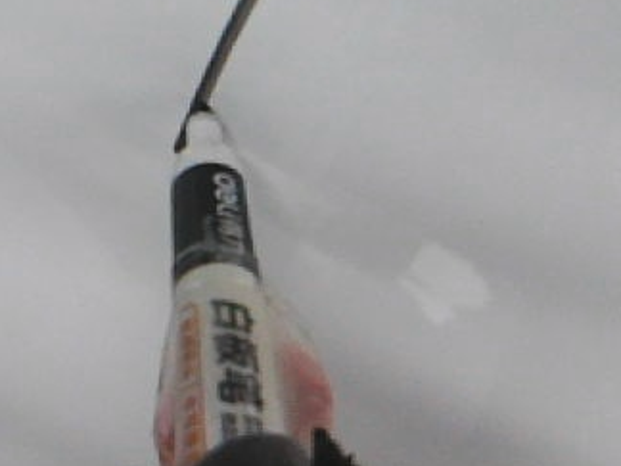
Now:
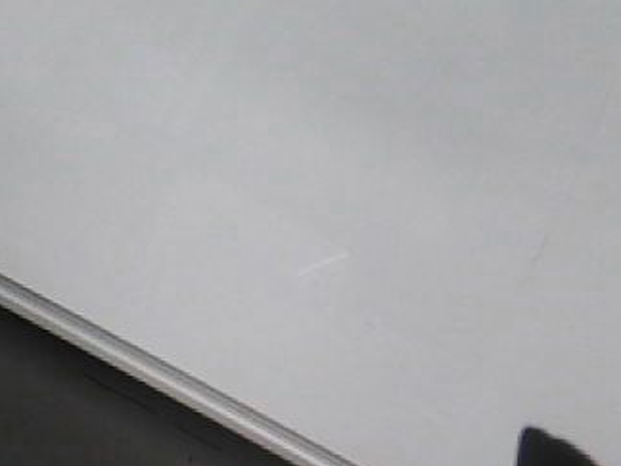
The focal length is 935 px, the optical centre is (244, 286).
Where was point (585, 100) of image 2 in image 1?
out of view
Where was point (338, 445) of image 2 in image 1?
out of view
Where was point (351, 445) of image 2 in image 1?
out of view
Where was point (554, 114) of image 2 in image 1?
out of view
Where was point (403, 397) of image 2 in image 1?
out of view
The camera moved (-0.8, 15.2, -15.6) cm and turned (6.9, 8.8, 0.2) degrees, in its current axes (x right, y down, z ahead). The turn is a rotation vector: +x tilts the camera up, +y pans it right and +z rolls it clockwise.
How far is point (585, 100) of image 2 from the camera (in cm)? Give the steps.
Same point in image 1: out of view, so can't triangulate
Estimated depth ≈ 34.1 cm
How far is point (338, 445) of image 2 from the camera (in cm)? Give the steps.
Same point in image 1: out of view, so can't triangulate
Estimated depth ≈ 45.1 cm
